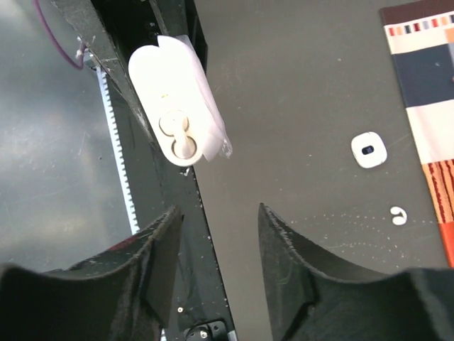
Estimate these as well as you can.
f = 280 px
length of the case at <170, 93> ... 0.063 m
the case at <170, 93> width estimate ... 0.037 m
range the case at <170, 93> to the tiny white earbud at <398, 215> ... 0.423 m
